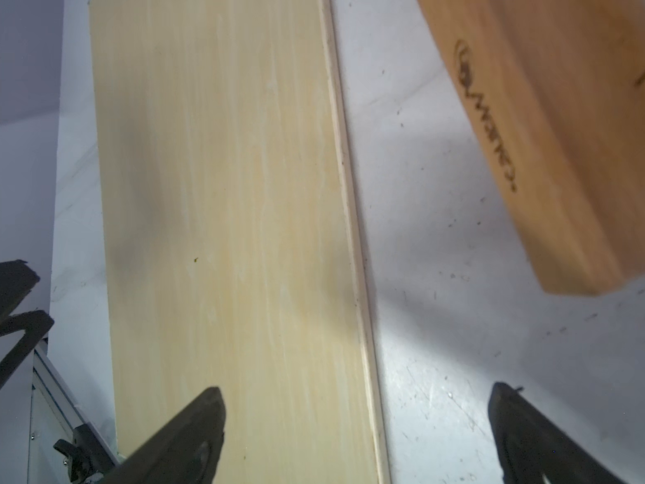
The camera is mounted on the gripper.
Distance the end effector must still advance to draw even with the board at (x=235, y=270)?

About 101 mm.

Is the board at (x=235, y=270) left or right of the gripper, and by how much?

Left: 83 mm.

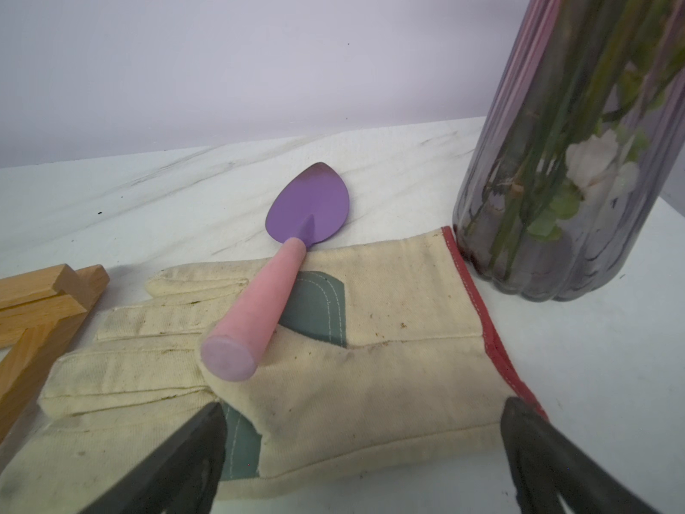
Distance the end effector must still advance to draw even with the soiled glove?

About 40 mm.

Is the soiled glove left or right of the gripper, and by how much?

Right: 11 mm.

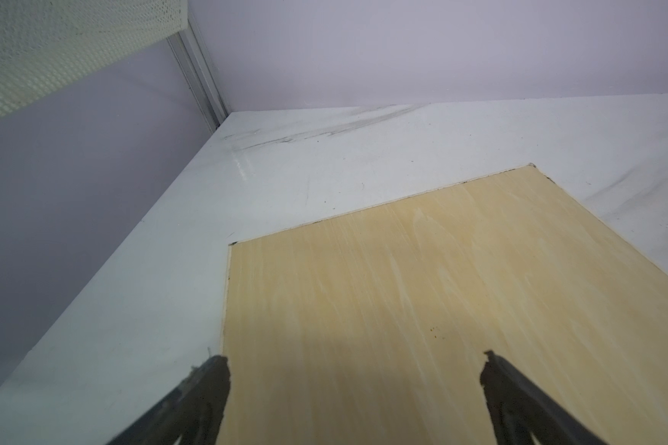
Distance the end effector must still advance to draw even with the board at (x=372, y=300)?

About 80 mm.

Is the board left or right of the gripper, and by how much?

Right: 8 mm.

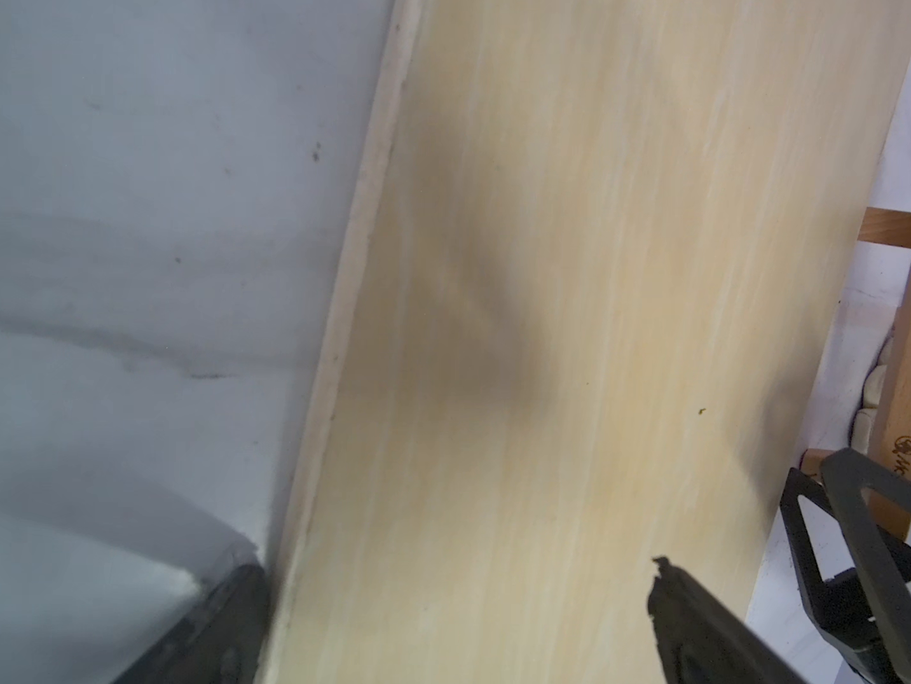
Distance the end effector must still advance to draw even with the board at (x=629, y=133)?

About 75 mm.

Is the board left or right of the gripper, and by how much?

Right: 46 mm.

